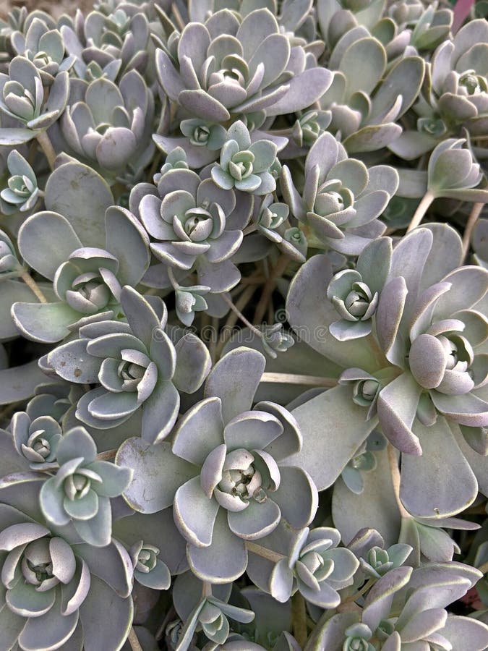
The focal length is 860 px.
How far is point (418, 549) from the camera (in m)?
0.336
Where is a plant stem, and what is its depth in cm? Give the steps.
Pixel: (298, 379)
Opposite edges: (261, 377), (336, 382)
Apparent span = sqrt((336 - 261)**2 + (382 - 377)**2) = 75 px
Physical span ~ 3.0 cm
Depth = focal length * physical span / apparent span = 860 * 3.0 / 75 = 34.4 cm
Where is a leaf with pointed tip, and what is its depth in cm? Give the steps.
Pixel: (152, 474)
Opposite edges: (132, 438), (170, 505)
Apparent span = sqrt((170 - 132)**2 + (505 - 438)**2) = 77 px
Physical span ~ 2.8 cm
Depth = focal length * physical span / apparent span = 860 * 2.8 / 77 = 31.3 cm
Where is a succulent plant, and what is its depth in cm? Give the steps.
Pixel: (237, 68)
Opposite edges: (156, 61), (330, 77)
Apparent span = sqrt((330 - 156)**2 + (77 - 61)**2) = 175 px
Physical span ~ 7.2 cm
Depth = focal length * physical span / apparent span = 860 * 7.2 / 175 = 35.4 cm
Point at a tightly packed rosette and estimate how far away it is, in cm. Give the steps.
Pixel: (227, 471)
Opposite edges: (207, 580), (246, 350)
Apparent span = sqrt((246 - 207)**2 + (580 - 350)**2) = 233 px
Physical span ~ 8.4 cm
Depth = focal length * physical span / apparent span = 860 * 8.4 / 233 = 31.0 cm
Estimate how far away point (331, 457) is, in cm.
33.5
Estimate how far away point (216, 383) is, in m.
0.313
